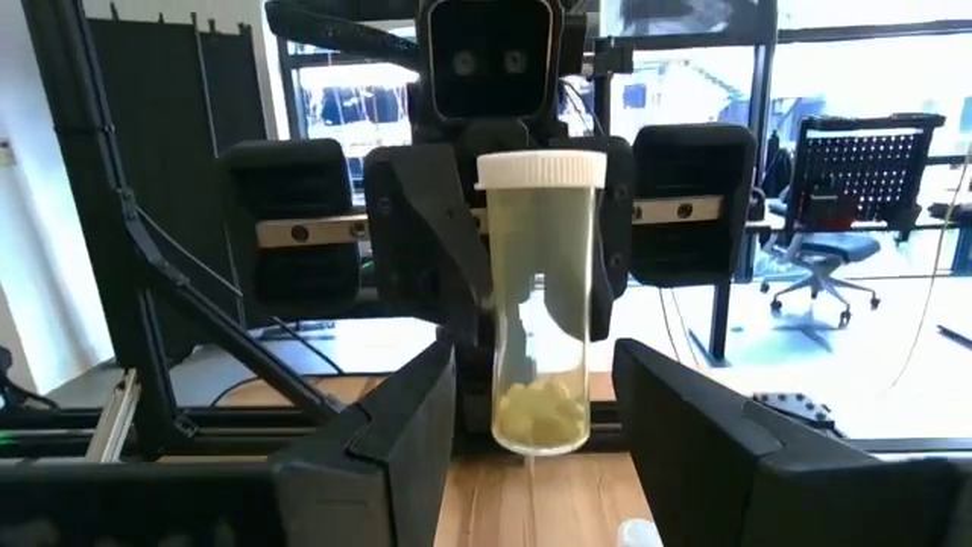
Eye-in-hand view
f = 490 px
How close are the fingertips to the pale yellow bottle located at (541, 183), distance-wise, in metres?
0.038
